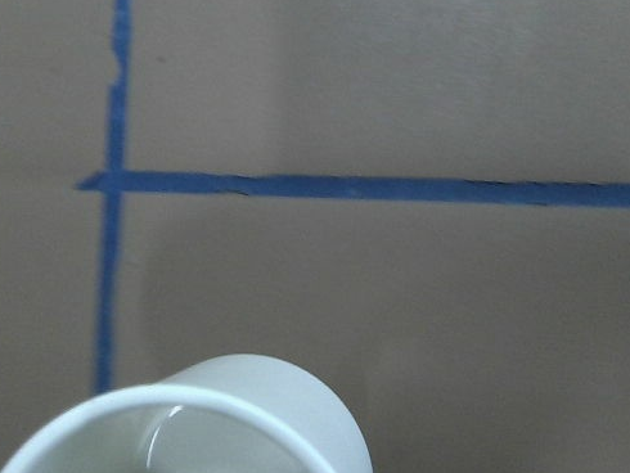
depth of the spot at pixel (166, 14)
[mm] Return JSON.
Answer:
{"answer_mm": 276}
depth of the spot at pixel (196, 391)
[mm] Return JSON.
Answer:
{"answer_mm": 171}
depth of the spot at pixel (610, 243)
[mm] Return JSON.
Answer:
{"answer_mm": 241}
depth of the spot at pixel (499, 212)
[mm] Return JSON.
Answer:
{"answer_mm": 248}
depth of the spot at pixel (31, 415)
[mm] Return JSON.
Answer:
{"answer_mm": 277}
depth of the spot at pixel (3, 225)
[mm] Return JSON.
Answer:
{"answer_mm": 284}
